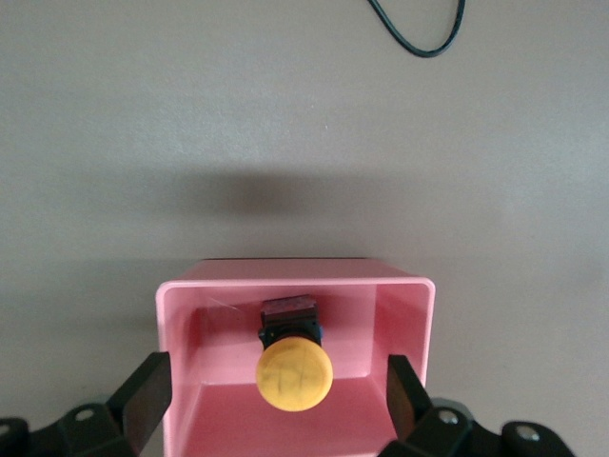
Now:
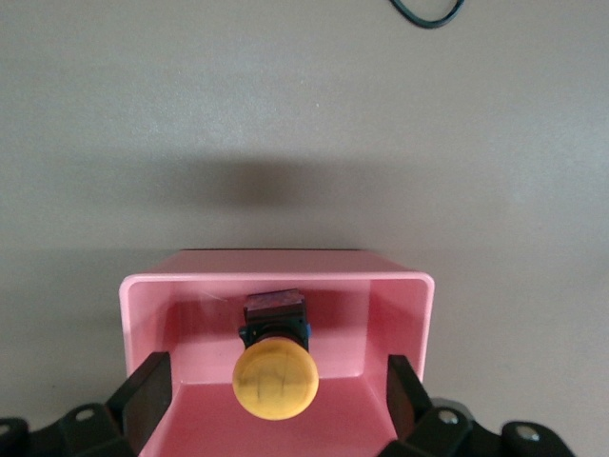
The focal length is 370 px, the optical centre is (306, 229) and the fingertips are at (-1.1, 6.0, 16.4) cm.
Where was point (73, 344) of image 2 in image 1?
[103, 347]
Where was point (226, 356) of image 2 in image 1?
[244, 358]
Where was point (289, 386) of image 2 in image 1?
[307, 379]
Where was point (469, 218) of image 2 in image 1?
[466, 228]
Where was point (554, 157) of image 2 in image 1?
[543, 171]
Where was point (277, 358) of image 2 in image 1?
[295, 354]
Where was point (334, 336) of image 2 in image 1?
[343, 338]
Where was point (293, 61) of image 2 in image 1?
[304, 88]
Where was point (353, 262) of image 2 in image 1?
[360, 269]
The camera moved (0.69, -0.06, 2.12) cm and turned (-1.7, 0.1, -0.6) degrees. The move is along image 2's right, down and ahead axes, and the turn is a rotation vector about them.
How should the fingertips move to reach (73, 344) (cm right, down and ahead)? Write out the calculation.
Match in image 1: (103, 347)
Lens distortion: small
With the camera's turn undone = (103, 347) rotated by (1.7, -0.1, 0.6) degrees = (103, 333)
Parallax in x = 103 - 73 = 30 px
Pixels from centre = 103 - 306 = -203 px
Depth = (focal length · move right - pixels from centre · move ahead) / parallax = (370 · 0.69 - (-203) · 2.12) / 30 = (255.3 - (-430.36)) / 30 = 685.66 / 30 = 22.9 cm
Right of the camera ≈ -14.7 cm
Down from the camera ≈ 7.1 cm
Offset = (right, down, depth) - fingertips = (-14.7, 7.1, 22.9) - (-1.1, 6.0, 16.4) = (-13.6, 1.1, 6.5) cm
Is that point where the fingertips would close? no
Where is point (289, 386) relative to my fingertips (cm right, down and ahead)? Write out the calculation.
Match in image 1: (307, 379)
Lens distortion: small
With the camera's turn undone = (307, 379) rotated by (1.7, -0.1, 0.6) degrees = (305, 366)
Parallax in y = 366 - 386 = -20 px
Pixels from centre = 366 - 229 = 137 px
Depth = (focal length · move down - pixels from centre · move ahead) / parallax = (370 · (-0.06) - 137 · 2.12) / (-20) = (-22.2 - 290.44) / (-20) = -312.64 / (-20) = 15.6 cm
Right of the camera = (x - centre x) · depth / focal length = (289 - 306) · 15.6 / 370 = -0.7 cm
Down from the camera = (y - centre y) · depth / focal length = (386 - 229) · 15.6 / 370 = 6.6 cm
Offset = (right, down, depth) - fingertips = (-0.7, 6.6, 15.6) - (-1.1, 6.0, 16.4) = (0.4, 0.6, -0.8) cm
Is that point where the fingertips would close? yes
